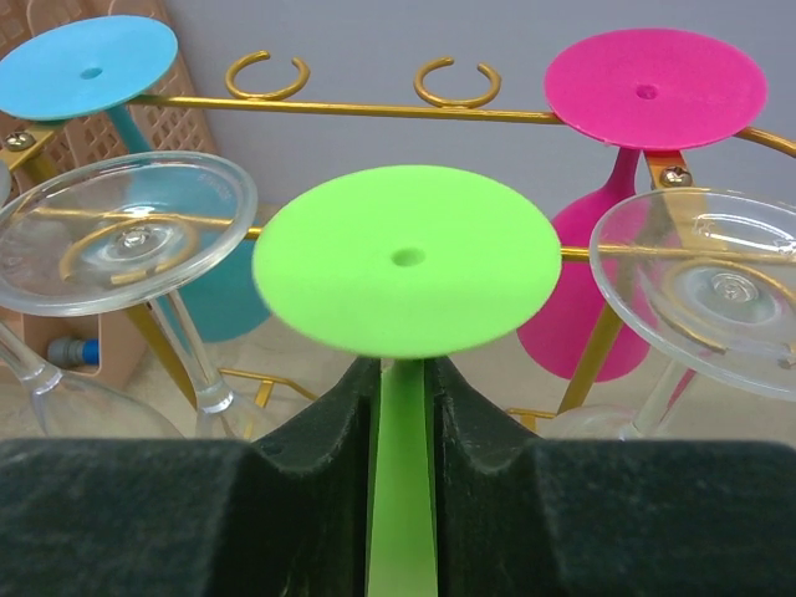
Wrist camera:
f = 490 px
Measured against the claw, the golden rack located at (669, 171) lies right.
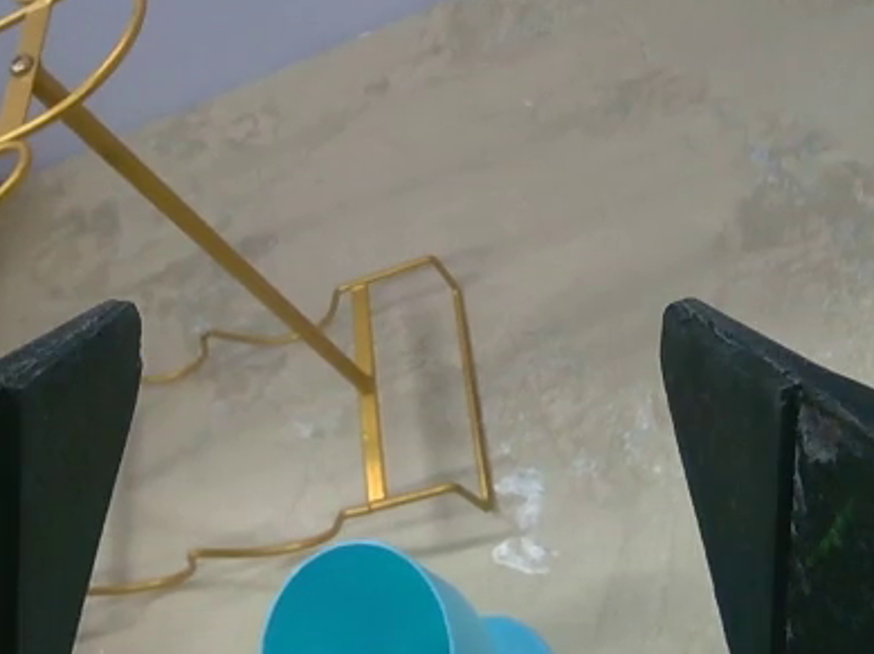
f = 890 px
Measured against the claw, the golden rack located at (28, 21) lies left.
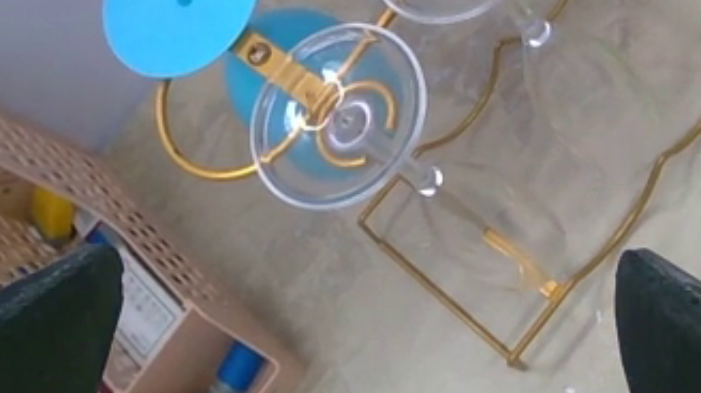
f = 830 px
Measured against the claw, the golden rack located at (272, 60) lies left.
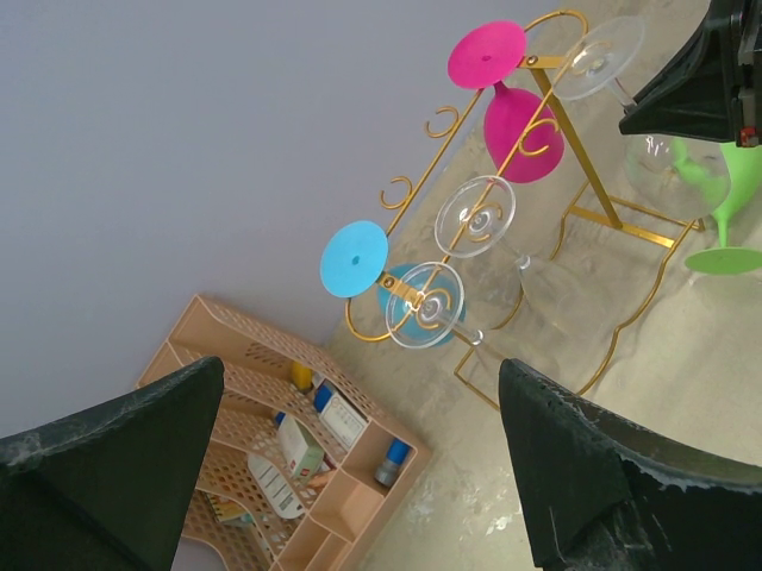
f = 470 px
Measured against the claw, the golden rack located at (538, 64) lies right.
